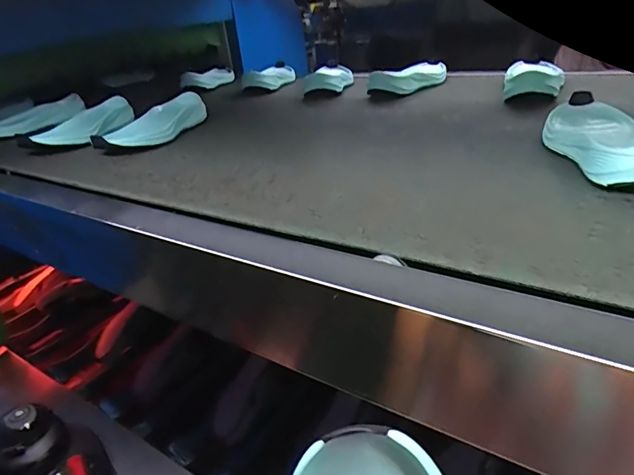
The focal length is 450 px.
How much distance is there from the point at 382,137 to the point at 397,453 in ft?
1.511

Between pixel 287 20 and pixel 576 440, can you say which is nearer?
pixel 576 440

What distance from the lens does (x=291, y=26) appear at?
130.9 cm

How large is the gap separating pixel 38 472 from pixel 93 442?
0.300ft

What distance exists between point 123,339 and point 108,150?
1.802ft

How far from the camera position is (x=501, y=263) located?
0.300 metres

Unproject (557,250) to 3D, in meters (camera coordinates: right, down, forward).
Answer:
(0.163, 0.009, 0.306)

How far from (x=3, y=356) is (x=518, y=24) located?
2.418 metres

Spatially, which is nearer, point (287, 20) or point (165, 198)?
point (165, 198)

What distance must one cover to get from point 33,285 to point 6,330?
224 millimetres

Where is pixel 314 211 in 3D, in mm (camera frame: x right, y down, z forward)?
(-2, -23, 413)

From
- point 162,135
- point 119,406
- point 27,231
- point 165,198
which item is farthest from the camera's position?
point 119,406

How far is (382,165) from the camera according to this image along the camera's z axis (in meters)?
0.495

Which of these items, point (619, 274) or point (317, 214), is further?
point (317, 214)

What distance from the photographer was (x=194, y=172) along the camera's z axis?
0.535m

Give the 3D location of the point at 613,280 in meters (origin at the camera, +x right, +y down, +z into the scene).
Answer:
(0.180, 0.026, 0.274)

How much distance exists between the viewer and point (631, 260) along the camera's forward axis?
290 millimetres

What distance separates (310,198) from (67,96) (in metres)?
0.784

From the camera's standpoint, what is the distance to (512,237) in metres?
0.323

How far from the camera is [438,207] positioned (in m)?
0.375

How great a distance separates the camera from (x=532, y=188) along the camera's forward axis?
1.300ft

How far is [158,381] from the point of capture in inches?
34.82

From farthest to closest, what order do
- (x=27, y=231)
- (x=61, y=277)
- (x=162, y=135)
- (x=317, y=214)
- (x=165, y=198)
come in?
(x=61, y=277) → (x=162, y=135) → (x=27, y=231) → (x=165, y=198) → (x=317, y=214)
